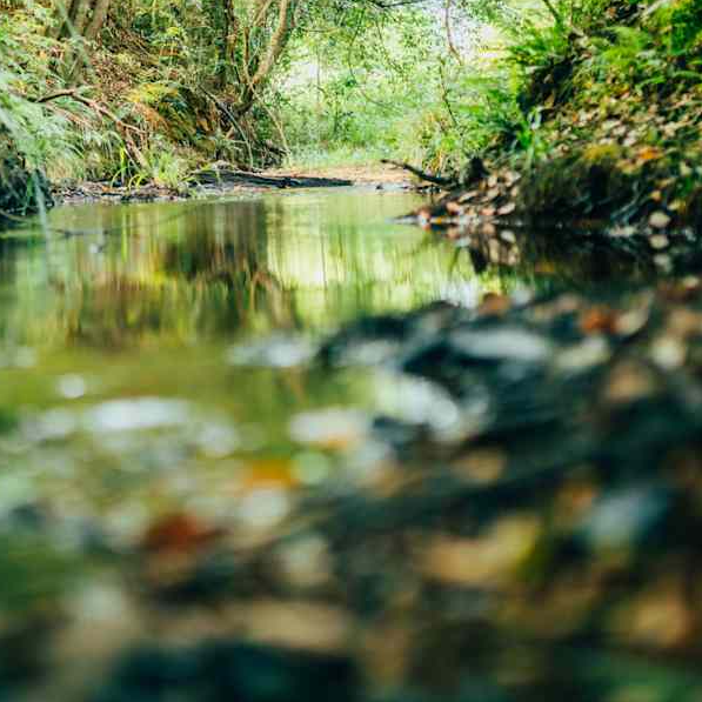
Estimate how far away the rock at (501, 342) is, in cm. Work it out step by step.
Endpoints: (451, 344), (551, 344)
Real size ≈ 17.7 cm
Size in pixels = 551 - 451 = 100 px
Focal length ≈ 940 px
Depth = focal length * real size / size in pixels = 940 * 17.7 / 100 = 166.4 cm
